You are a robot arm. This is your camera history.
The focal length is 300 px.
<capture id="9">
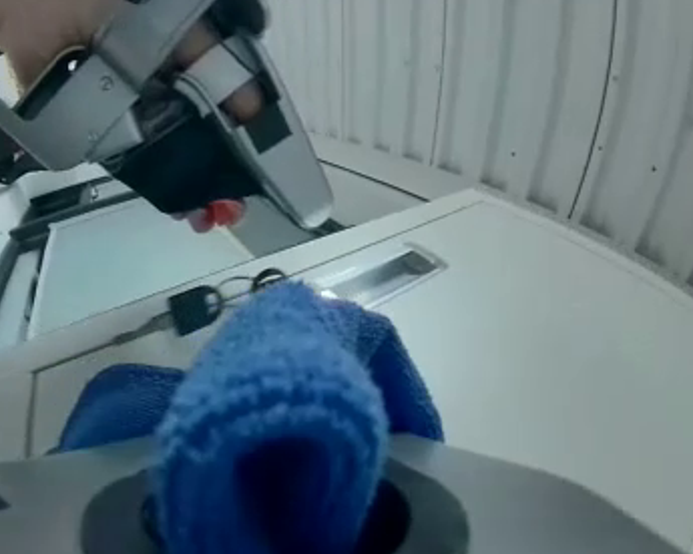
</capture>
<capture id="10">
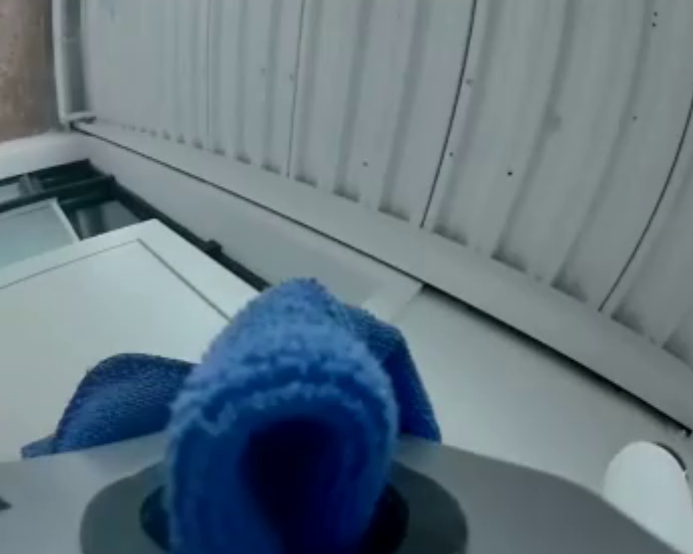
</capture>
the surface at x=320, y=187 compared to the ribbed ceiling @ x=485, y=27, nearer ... the ribbed ceiling @ x=485, y=27
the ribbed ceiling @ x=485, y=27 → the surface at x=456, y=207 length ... 0.6 metres
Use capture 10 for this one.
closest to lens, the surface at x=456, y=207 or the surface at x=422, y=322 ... the surface at x=422, y=322
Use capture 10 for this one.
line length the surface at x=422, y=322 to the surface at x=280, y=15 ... 1.5 metres
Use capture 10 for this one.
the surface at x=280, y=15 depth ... 1.1 metres
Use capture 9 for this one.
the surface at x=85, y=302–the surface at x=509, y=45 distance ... 2.4 metres
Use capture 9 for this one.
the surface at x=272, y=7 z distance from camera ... 2.0 metres
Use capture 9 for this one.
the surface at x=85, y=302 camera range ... 1.2 metres
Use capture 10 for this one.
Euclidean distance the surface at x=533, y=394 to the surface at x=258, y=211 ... 1.2 metres
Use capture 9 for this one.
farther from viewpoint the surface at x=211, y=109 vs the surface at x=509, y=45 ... the surface at x=509, y=45
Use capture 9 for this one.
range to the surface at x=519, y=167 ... 1.2 metres
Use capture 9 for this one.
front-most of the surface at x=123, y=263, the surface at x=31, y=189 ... the surface at x=123, y=263
